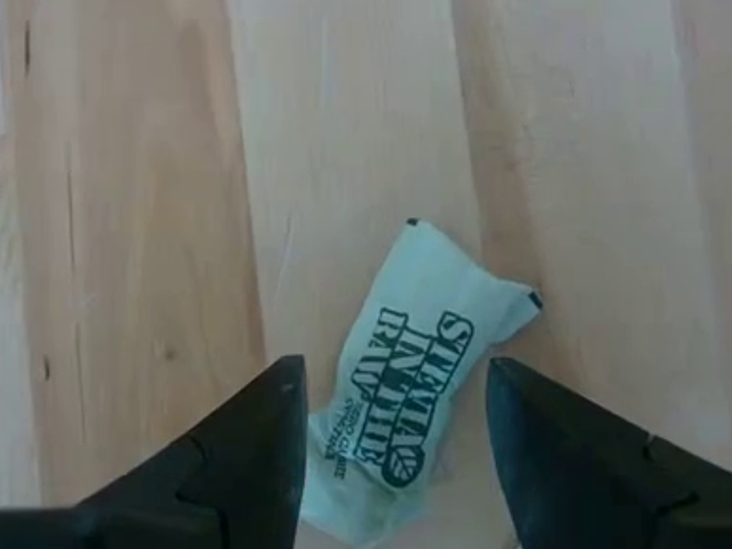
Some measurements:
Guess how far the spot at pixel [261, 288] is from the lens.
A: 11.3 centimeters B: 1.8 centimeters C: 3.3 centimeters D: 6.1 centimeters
A

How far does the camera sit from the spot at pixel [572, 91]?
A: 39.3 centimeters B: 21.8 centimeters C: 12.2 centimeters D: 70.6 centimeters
C

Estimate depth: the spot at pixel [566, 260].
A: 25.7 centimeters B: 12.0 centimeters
B

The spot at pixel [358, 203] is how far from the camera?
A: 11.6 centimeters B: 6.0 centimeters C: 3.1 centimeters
A

